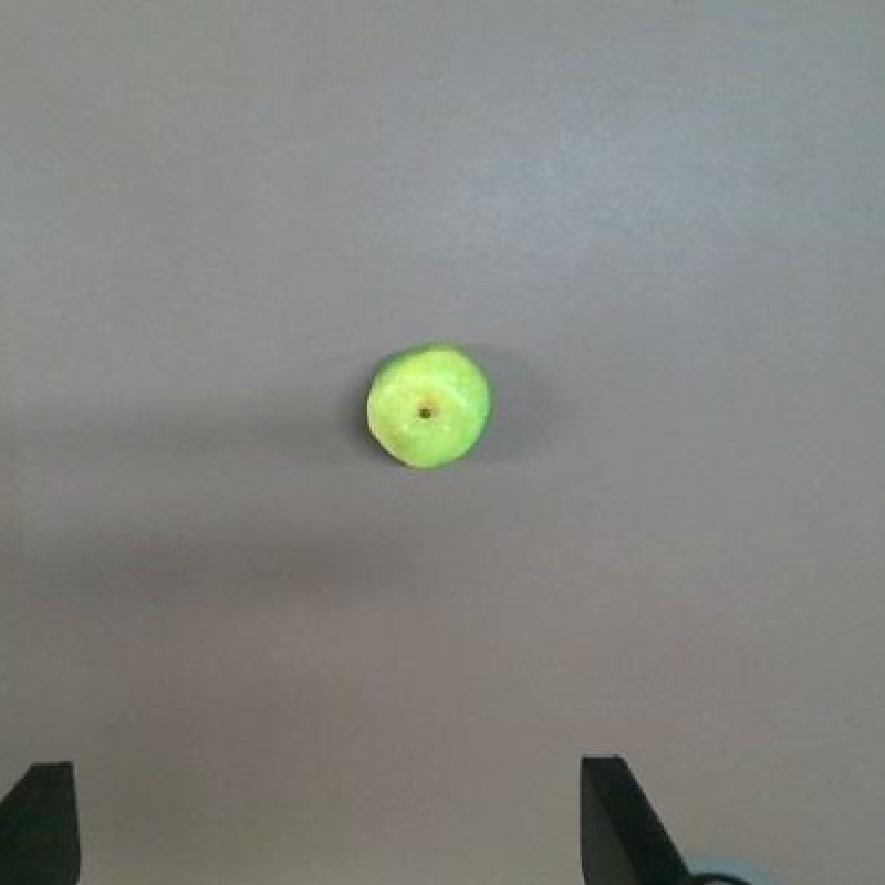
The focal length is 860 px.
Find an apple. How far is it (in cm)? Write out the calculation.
Location: (428, 405)
Endpoints: (429, 344), (429, 467)
Apparent size = 467 - 344 = 123 px
True size ≈ 7.7 cm
Distance = focal length * true size / apparent size = 860 * 7.7 / 123 = 53.8 cm
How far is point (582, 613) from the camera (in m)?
0.61
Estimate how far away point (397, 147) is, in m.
0.56
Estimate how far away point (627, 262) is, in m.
0.56
